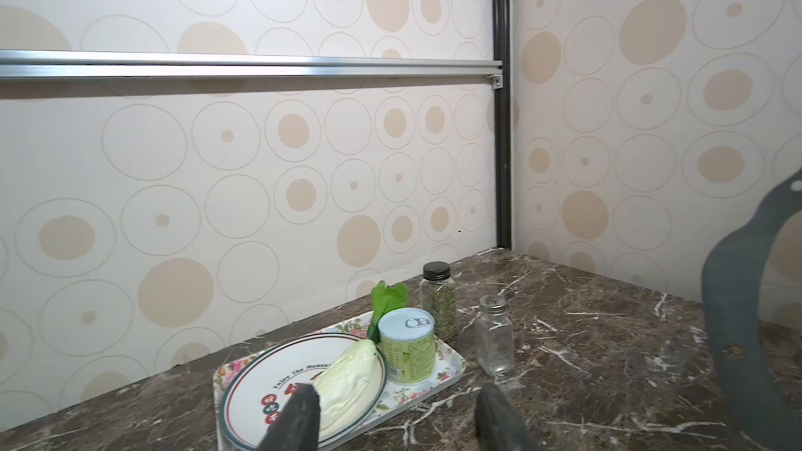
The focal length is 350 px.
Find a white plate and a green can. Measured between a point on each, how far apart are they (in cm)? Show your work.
White plate: pixel (259, 393), depth ≈ 44.1 cm
Green can: pixel (404, 326), depth ≈ 46.1 cm
Difference across the image ≈ 19.9 cm
Depth difference = 46.1 - 44.1 = 2.0 cm
Straight-line distance = sqrt(difference across the image^2 + depth difference^2) = sqrt(19.9^2 + 2.0^2) = 20.0 cm
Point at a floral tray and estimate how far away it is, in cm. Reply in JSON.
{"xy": [400, 395], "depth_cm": 42.8}
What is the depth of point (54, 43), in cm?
45.0
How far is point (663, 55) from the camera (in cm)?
61.6
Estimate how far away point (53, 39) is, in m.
0.449
